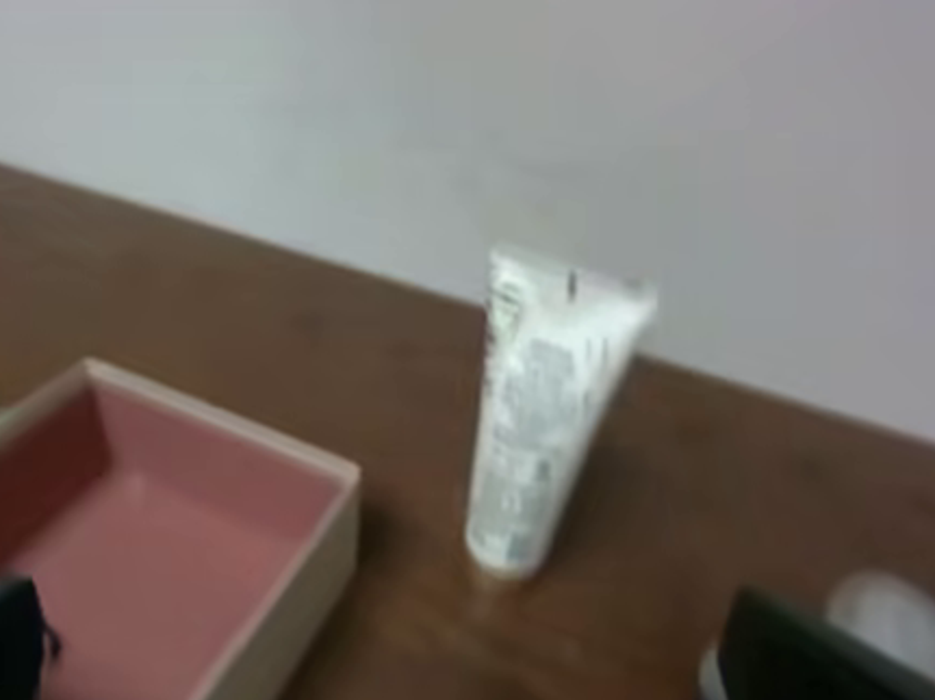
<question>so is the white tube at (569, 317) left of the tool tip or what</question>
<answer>No.</answer>
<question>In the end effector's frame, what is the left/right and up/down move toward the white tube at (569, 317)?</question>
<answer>3.4 inches to the right and 1.3 inches down.</answer>
